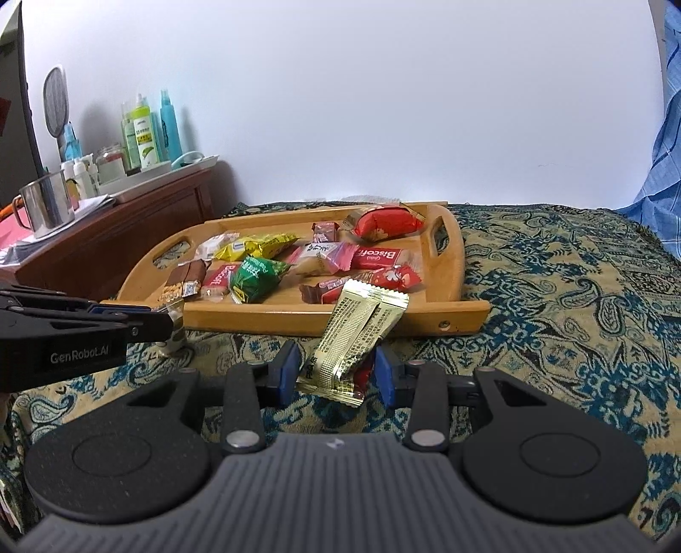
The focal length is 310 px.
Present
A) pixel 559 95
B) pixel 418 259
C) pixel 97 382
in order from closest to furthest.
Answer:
pixel 97 382 → pixel 418 259 → pixel 559 95

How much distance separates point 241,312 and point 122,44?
3.198 ft

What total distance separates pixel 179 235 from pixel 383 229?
27.8 cm

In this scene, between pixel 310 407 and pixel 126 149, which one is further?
pixel 126 149

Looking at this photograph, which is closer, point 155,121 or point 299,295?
point 299,295

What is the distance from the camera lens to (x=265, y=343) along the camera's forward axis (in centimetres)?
22.9

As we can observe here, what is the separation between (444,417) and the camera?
0.212ft

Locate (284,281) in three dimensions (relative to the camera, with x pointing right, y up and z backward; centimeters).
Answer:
(-5.0, -1.0, -29.9)

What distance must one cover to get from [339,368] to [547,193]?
1.914 ft

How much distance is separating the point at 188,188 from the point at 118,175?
0.272 meters

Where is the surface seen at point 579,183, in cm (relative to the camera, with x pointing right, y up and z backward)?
(47.7, 17.2, -47.3)

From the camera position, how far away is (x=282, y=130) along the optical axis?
617mm

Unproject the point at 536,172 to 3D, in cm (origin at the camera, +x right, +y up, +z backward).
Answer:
(38.0, 18.8, -49.9)

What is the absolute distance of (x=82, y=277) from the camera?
0.361m

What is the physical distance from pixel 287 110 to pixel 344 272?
46.1cm

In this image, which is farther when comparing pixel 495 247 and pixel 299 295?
pixel 495 247

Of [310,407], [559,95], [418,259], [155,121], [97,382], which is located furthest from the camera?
[155,121]

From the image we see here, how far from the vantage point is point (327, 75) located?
535mm

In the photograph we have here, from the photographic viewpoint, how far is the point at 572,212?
42.5 cm

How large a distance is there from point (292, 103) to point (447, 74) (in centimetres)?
31.4

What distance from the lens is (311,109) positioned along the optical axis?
579 mm

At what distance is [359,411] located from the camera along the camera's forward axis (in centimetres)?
17.1

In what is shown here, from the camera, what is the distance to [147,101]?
662 mm
